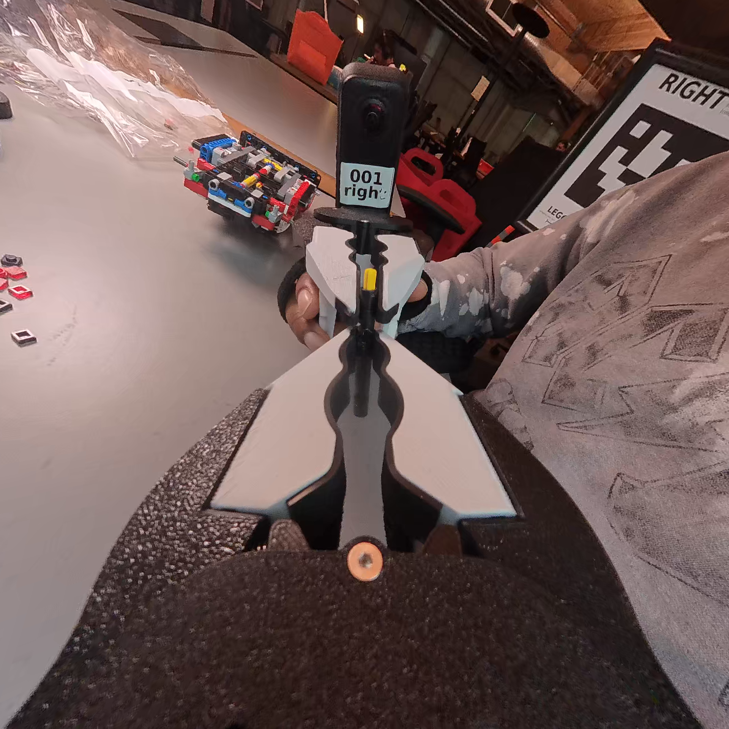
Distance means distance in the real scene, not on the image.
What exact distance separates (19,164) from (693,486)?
55.2cm

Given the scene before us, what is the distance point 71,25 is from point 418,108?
12.498 ft

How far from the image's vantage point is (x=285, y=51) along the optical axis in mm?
2705

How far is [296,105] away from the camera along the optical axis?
93.9 centimetres

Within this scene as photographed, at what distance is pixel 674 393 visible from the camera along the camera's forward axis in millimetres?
184

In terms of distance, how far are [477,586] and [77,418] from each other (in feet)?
0.710

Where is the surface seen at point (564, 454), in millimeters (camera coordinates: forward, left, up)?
(218, -143, -64)

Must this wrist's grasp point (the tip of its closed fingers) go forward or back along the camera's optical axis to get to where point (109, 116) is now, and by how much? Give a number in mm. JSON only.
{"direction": "forward", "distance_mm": 202}

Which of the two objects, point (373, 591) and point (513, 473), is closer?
point (373, 591)

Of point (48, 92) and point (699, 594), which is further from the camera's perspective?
point (48, 92)

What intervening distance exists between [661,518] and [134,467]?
287 millimetres

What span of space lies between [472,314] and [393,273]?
0.972 feet

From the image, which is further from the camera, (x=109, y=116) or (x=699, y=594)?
(x=109, y=116)

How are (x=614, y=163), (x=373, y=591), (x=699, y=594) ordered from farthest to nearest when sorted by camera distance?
(x=614, y=163) → (x=699, y=594) → (x=373, y=591)

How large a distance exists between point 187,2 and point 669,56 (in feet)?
14.597

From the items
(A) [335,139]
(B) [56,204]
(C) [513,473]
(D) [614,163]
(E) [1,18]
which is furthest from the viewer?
(A) [335,139]

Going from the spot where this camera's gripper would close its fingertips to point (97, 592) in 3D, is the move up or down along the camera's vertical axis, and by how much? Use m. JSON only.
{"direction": "down", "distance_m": 0.052}

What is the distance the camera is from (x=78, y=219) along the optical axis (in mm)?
266

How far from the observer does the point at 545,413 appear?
0.246 metres

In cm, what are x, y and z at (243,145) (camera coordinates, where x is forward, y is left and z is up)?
(43.3, 17.1, 31.0)

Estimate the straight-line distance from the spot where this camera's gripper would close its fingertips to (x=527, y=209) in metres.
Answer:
0.666

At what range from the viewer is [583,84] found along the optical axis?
15.291 feet

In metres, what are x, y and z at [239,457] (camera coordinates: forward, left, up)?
(0.074, 0.030, -0.023)

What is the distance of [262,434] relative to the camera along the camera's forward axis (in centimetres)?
8.1

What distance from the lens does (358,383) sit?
143mm

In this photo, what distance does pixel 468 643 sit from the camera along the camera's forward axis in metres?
0.043

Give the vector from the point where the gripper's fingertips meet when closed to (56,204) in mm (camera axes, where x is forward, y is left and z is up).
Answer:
(112, 266, 124)
